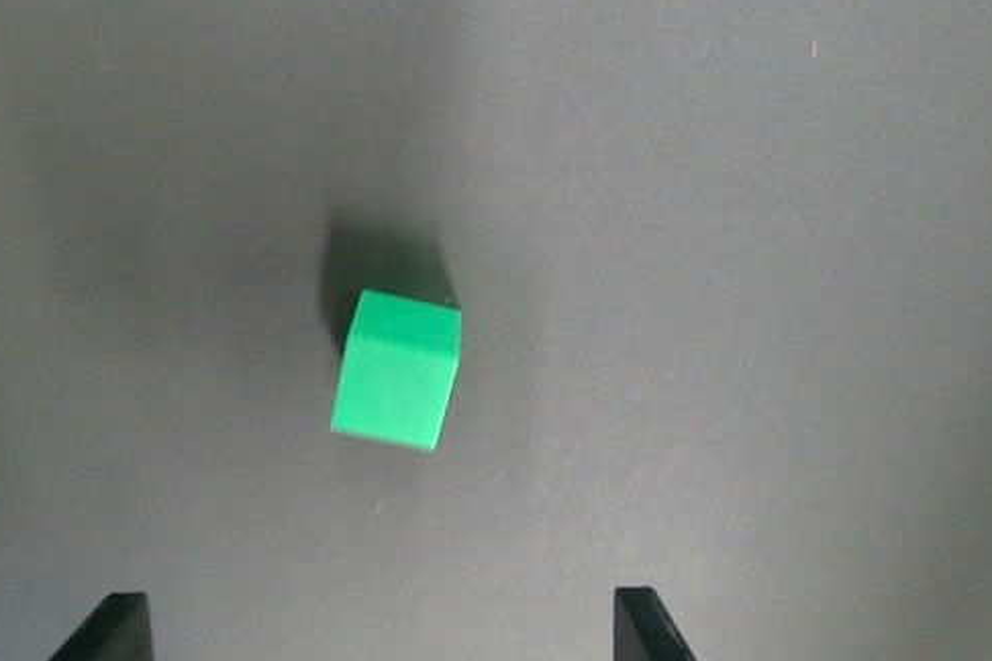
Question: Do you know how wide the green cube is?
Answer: 0.034 metres.

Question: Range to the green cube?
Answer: 0.241 metres.

